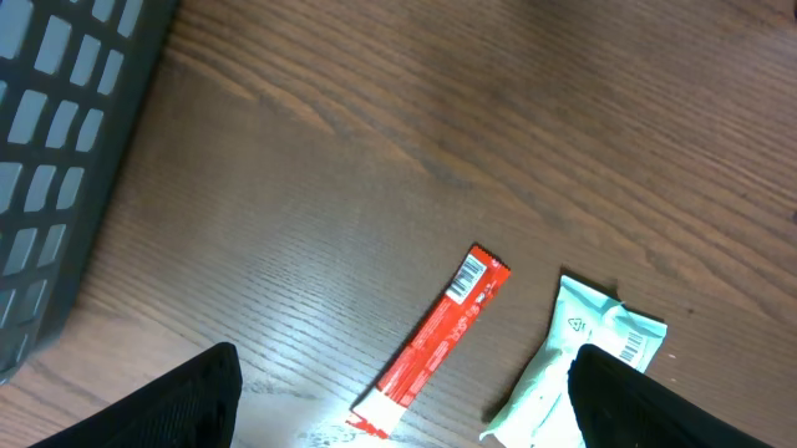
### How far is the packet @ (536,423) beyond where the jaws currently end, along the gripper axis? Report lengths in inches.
roughly 4.5 inches

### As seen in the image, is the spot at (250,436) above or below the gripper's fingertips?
below

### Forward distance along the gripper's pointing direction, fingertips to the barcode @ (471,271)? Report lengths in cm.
roughly 16.9 centimetres

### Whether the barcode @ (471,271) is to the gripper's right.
yes

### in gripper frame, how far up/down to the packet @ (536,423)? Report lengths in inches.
down: 6.6 inches

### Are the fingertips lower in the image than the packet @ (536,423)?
no

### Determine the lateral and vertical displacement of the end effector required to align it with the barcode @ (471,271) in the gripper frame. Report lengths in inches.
right: 1.9 inches; down: 3.2 inches

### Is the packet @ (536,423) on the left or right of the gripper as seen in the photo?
right

